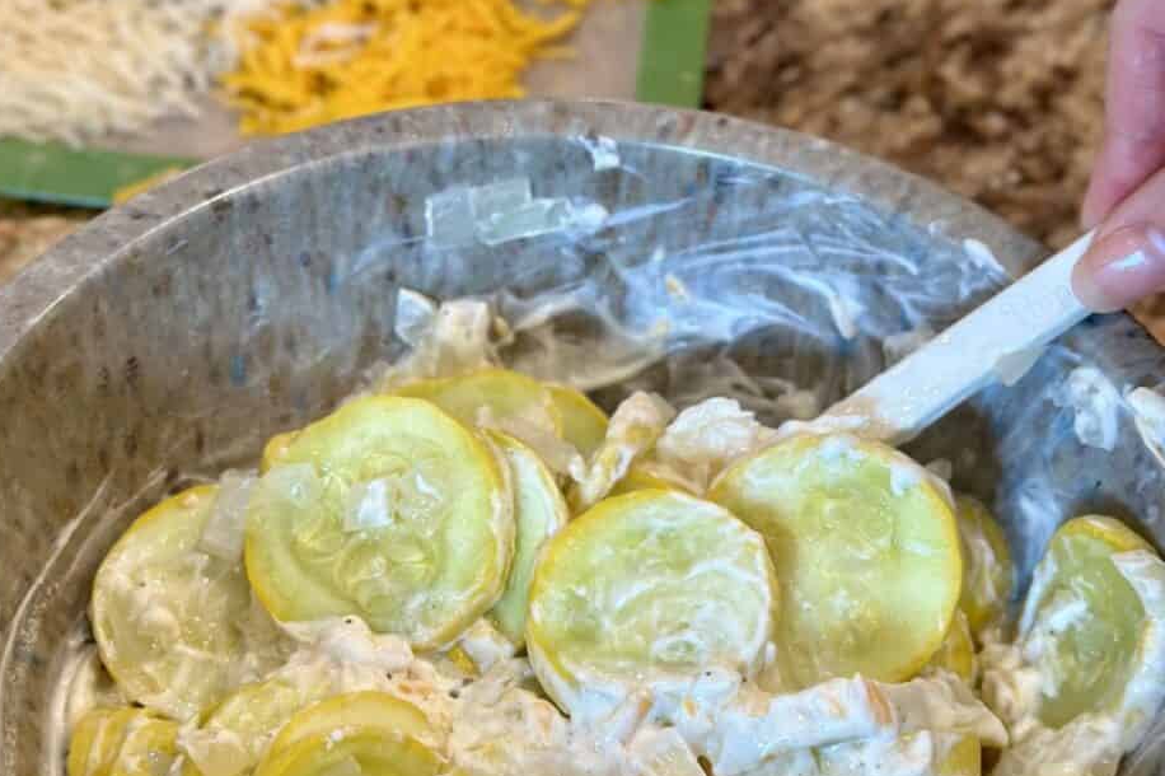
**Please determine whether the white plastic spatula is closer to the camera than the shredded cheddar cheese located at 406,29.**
yes

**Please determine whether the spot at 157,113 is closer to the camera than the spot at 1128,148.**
no

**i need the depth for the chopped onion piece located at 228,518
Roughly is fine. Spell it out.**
four hundred fifty-four millimetres

